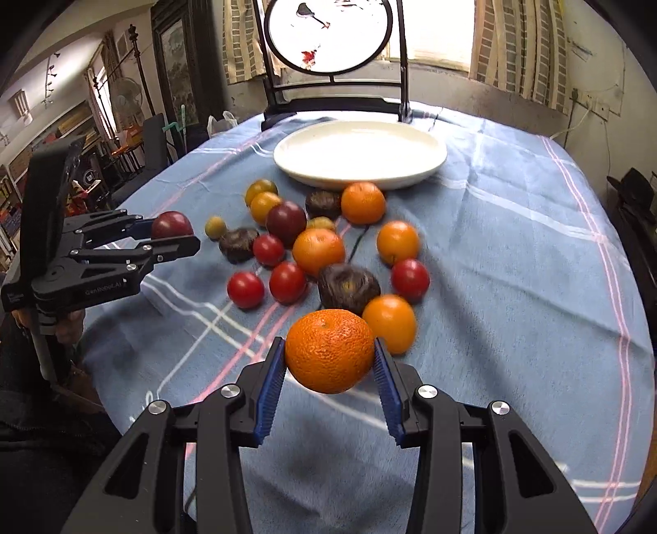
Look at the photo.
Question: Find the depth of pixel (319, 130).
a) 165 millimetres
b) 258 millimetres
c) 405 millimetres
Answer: c

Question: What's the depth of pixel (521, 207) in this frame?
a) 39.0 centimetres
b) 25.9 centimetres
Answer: b

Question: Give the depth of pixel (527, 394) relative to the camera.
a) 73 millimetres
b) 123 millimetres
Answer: b

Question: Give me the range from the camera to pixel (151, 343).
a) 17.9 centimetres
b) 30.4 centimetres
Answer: a

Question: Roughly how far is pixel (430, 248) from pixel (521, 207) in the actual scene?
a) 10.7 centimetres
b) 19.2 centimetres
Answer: b

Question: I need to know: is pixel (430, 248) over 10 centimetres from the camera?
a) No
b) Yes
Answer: b

